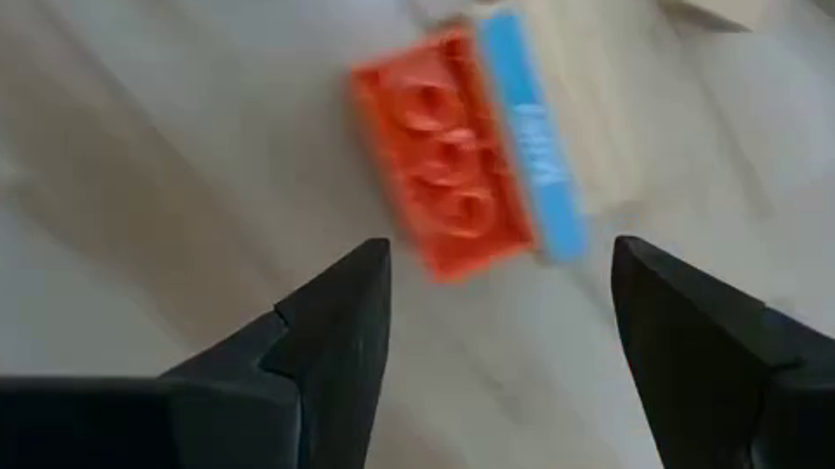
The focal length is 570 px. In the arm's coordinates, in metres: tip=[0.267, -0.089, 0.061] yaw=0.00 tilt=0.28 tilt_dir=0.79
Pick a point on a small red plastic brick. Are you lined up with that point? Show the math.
Small red plastic brick: at (443, 178)
Going straight down, the gripper lands at: (450, 209)
Gap right in the image ≈ -0.002 m
Gap up in the image ≈ 0.009 m
Image right, in the arm's axes = (cos(yaw), sin(yaw)) = (cos(0.00), sin(0.00)) = (1.000, 0.000)
Image up, in the arm's axes = (-sin(yaw), cos(yaw)) = (0.000, 1.000)
Move = gap right · image right + gap up · image up = -0.002 · (1.000, 0.000) + 0.009 · (0.000, 1.000) = (-0.002, 0.009) m
New position = tip + move = (0.267, -0.089) + (-0.002, 0.009) = (0.265, -0.080) m
Distance to move = √((-0.002)² + 0.009²) = 0.009 m
Lined up (within 0.02 m)? 0.009 < 0.02, so yes
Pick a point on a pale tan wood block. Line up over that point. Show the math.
Pale tan wood block: at (584, 87)
Going straight down, the gripper lands at: (450, 209)
Gap right in the image ≈ 0.045 m
Gap up in the image ≈ 0.033 m
Image right, in the arm's axes = (cos(yaw), sin(yaw)) = (cos(0.00), sin(0.00)) = (1.000, 0.000)
Image up, in the arm's axes = (-sin(yaw), cos(yaw)) = (0.000, 1.000)
Move = gap right · image right + gap up · image up = 0.045 · (1.000, 0.000) + 0.033 · (0.000, 1.000) = (0.045, 0.033) m
New position = tip + move = (0.267, -0.089) + (0.045, 0.033) = (0.312, -0.056) m
Distance to move = √(0.045² + 0.033²) = 0.056 m
Lined up to begin with (within 0.02 m)? 0.056 ≥ 0.02, so no
